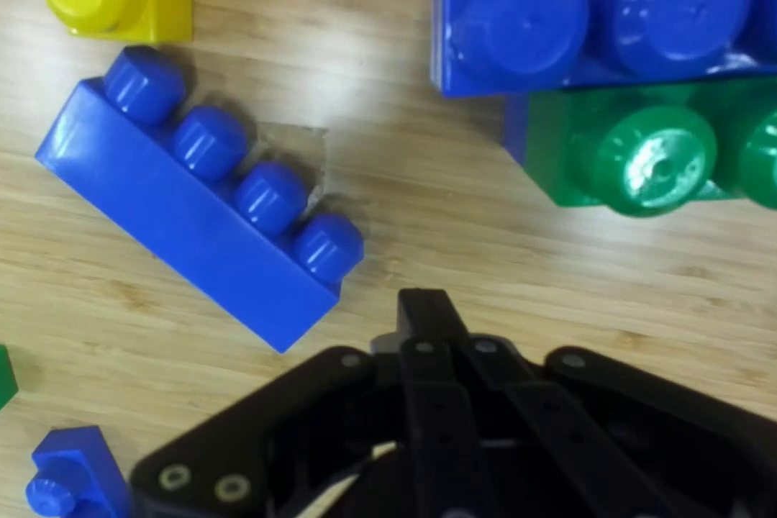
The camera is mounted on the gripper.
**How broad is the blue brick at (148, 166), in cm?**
5.8 centimetres

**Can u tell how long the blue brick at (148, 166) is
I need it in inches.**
5.0 inches

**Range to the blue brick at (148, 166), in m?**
0.200 metres

